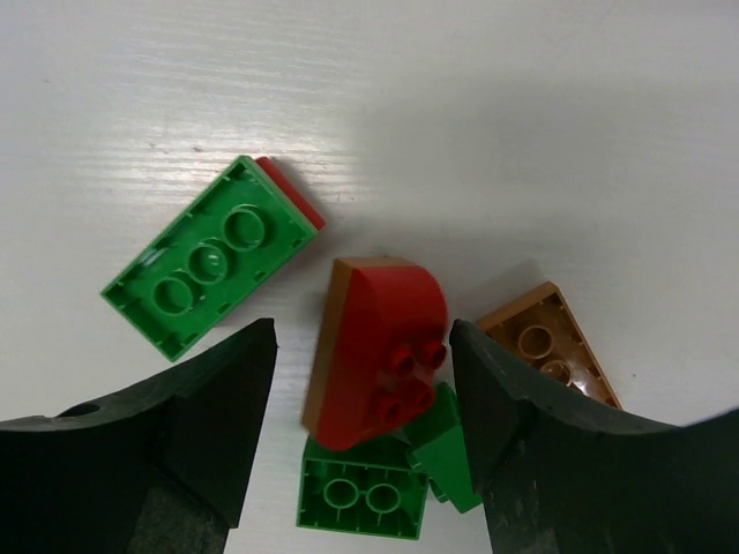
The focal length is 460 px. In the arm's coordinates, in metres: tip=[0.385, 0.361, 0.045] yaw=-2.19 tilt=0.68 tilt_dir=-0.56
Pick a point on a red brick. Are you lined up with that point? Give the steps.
Red brick: at (387, 346)
Spot straight below the gripper: (361, 331)
Error right in the picture ≈ 0.009 m
Error up in the picture ≈ -0.001 m
Picture right, in the arm's axes = (cos(yaw), sin(yaw)) = (cos(-2.19), sin(-2.19)) = (-0.580, -0.814)
Picture up, in the arm's axes = (-sin(yaw), cos(yaw)) = (0.814, -0.580)
Move = error right × picture right + error up × picture up = 0.009 × (-0.580, -0.814) + (-0.001) × (0.814, -0.580) = (-0.006, -0.007) m
Target = tip + move = (0.385, 0.361) + (-0.006, -0.007) = (0.379, 0.354) m
Distance to move = √((-0.006)² + (-0.007)²) = 0.009 m
Lined up (within 0.02 m)? 0.009 < 0.02, so yes
